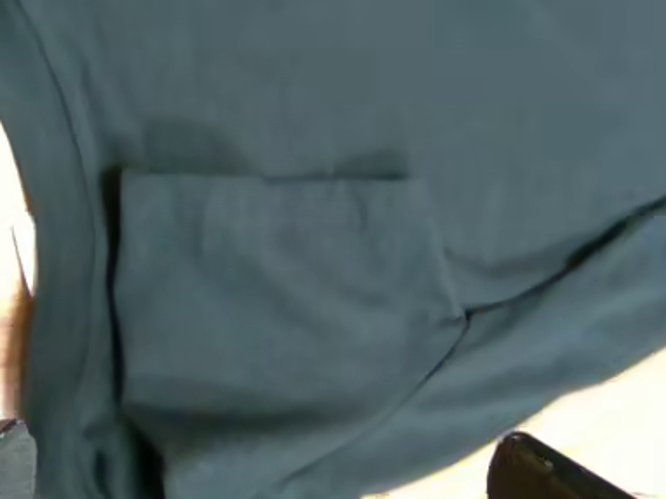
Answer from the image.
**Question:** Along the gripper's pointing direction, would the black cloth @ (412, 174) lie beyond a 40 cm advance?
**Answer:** No.

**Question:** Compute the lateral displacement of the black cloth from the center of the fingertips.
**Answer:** 7.0 cm right.

